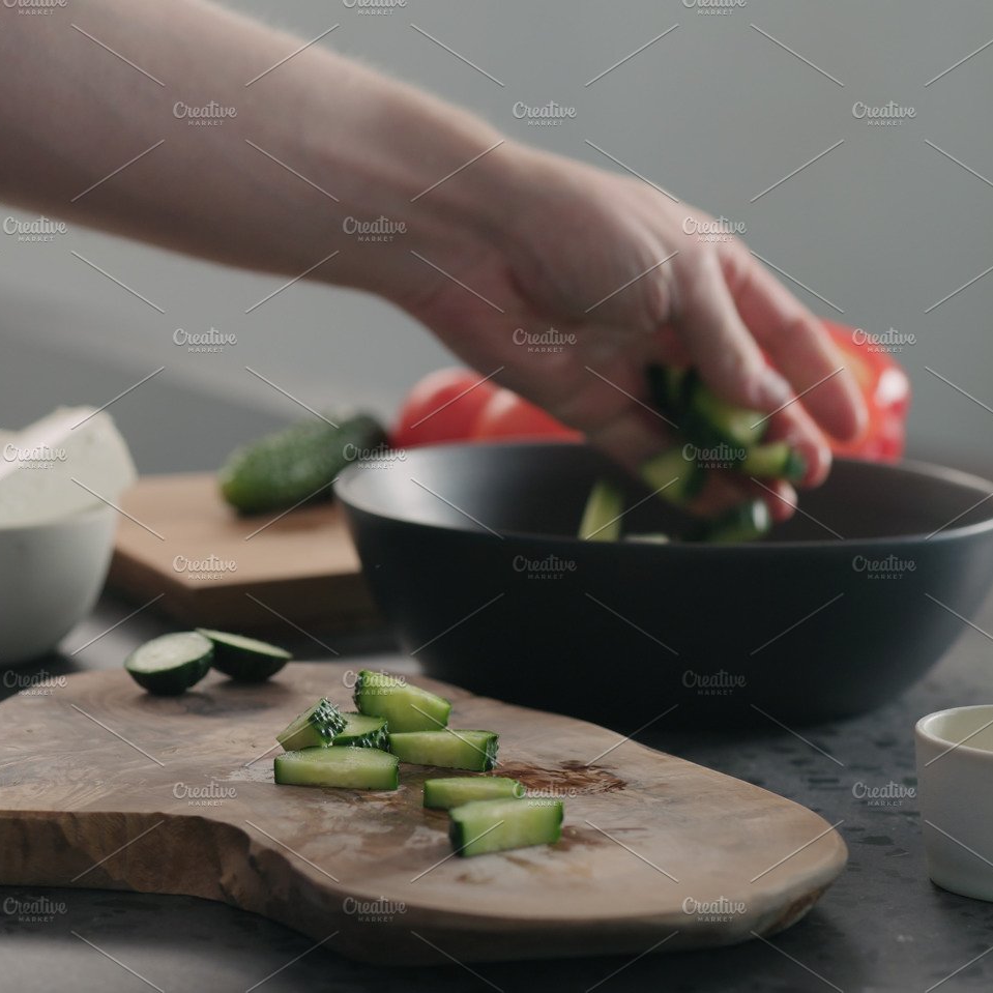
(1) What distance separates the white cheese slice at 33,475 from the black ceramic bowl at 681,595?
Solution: Straight line: 255 millimetres.
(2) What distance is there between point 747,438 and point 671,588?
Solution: Around 138 millimetres, point to point.
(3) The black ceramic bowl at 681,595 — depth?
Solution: The depth is 844 millimetres.
